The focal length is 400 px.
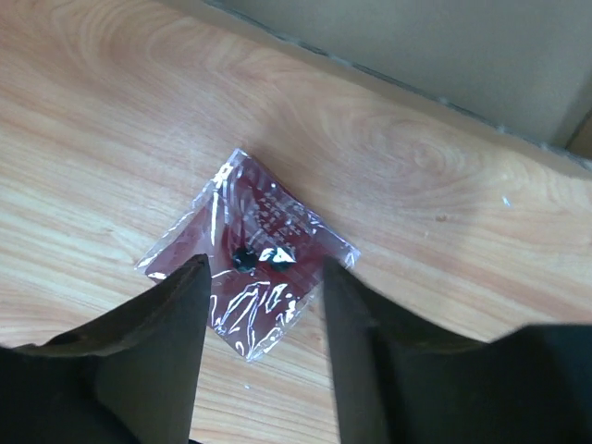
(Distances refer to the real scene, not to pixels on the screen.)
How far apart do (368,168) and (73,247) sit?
0.434 feet

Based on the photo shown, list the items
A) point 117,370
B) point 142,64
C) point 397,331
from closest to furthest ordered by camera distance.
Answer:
point 117,370 → point 397,331 → point 142,64

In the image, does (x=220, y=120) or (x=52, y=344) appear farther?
(x=220, y=120)

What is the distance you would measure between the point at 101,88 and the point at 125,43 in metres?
0.020

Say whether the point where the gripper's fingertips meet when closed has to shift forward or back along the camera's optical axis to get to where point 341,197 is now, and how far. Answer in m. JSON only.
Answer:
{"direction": "forward", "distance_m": 0.020}

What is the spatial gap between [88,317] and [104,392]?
0.141 m

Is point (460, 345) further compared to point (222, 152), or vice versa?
point (222, 152)

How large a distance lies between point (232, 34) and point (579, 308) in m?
0.190

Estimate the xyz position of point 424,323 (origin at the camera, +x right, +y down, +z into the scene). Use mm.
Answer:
(27, 22, 87)

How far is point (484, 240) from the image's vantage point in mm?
175

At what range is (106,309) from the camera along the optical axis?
0.175m

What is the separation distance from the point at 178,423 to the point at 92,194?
10.8 centimetres

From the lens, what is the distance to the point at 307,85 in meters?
0.158

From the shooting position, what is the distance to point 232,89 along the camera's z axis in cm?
15.6

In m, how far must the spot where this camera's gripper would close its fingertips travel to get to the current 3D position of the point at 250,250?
0.019

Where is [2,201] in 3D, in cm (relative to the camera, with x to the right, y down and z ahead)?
(-12.8, -0.9, 16.2)

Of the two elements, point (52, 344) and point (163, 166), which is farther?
point (163, 166)

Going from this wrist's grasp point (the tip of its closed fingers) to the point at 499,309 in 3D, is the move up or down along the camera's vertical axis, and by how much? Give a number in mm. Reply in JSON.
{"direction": "down", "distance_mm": 22}

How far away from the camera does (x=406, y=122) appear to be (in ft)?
0.534

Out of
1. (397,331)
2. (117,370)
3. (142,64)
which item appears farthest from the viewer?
(142,64)

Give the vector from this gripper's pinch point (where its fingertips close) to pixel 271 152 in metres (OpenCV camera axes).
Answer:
(0.007, -0.046, 0.014)

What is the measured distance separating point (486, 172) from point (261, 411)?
14.8 cm

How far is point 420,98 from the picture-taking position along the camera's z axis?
0.528ft

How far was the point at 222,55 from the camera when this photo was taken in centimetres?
15.3

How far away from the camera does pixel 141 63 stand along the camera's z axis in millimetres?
152

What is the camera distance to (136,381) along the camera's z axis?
0.067 metres

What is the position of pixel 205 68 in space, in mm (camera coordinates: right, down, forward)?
(-36, -61, 154)
